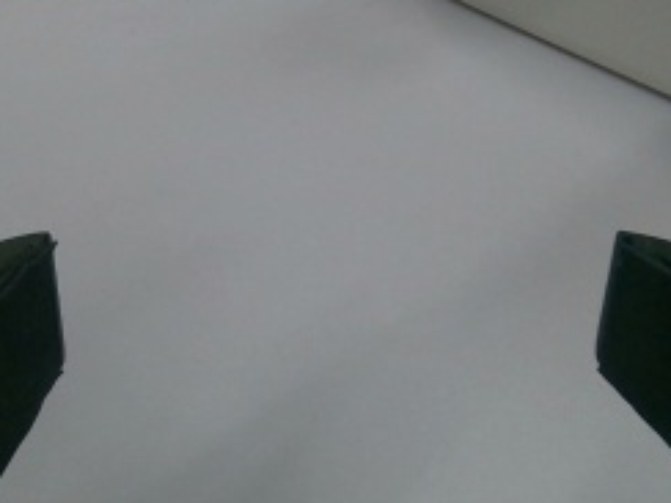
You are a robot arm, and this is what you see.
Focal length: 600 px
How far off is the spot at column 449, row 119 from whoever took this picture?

Somewhere near 31.5 centimetres.

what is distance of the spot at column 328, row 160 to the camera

The camera is 27.0 centimetres from the spot at column 328, row 160.

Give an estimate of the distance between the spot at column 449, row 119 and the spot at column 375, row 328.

~15.2 centimetres

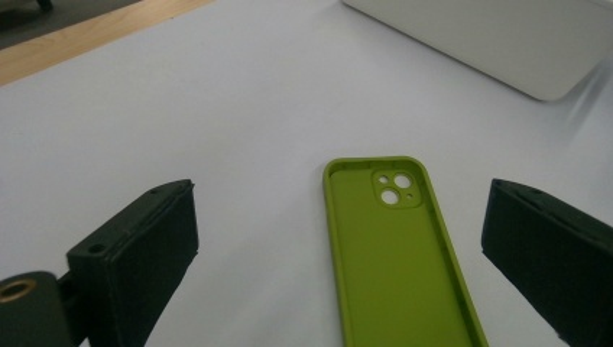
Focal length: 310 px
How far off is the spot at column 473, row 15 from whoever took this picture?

Somewhere near 28.0 centimetres.

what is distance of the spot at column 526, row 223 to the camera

The camera is 7.7 centimetres from the spot at column 526, row 223.

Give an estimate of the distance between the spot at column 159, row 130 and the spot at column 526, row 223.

~25.1 centimetres

